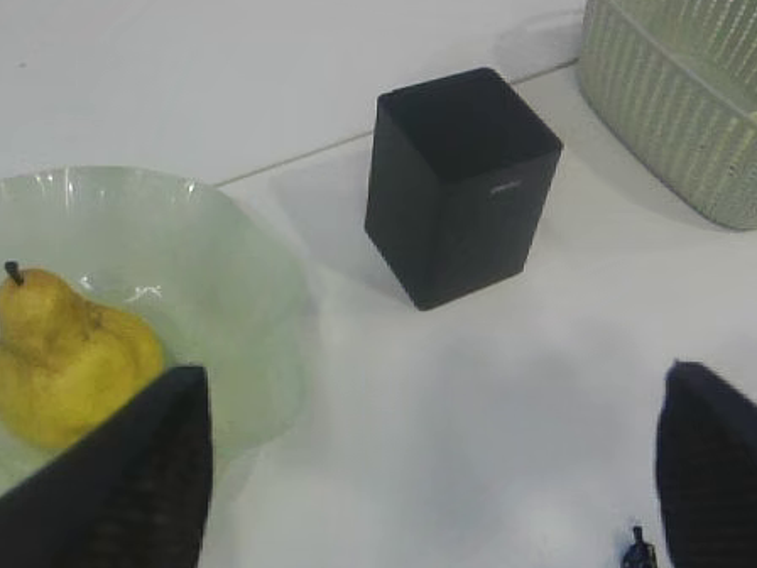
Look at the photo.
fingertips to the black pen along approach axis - 19.7 cm
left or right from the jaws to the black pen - right
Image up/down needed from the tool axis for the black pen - down
